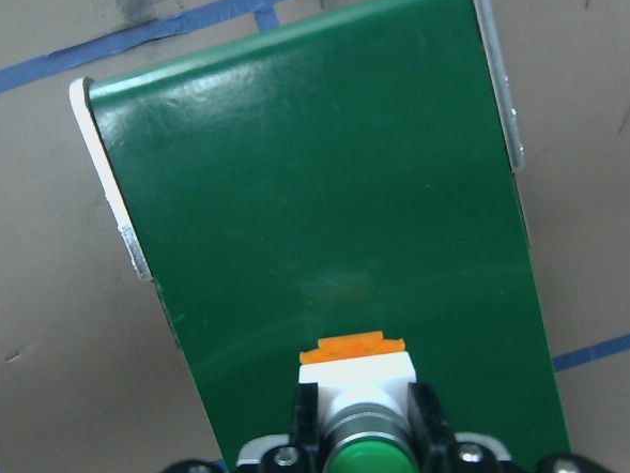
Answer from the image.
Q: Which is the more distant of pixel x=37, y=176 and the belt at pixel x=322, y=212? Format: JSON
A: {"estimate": "pixel x=37, y=176"}
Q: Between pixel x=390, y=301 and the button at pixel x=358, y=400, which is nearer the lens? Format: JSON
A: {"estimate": "button at pixel x=358, y=400"}
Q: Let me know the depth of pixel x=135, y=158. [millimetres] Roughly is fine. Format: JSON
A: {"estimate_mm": 193}
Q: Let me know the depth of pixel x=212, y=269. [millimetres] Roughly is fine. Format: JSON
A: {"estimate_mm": 202}
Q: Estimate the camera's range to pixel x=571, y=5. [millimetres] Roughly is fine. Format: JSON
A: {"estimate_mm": 249}
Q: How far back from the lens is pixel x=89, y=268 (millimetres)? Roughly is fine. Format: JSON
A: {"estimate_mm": 273}
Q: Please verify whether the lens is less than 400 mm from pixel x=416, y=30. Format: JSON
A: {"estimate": true}
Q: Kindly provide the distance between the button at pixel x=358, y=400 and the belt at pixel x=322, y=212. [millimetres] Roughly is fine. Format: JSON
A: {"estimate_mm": 78}
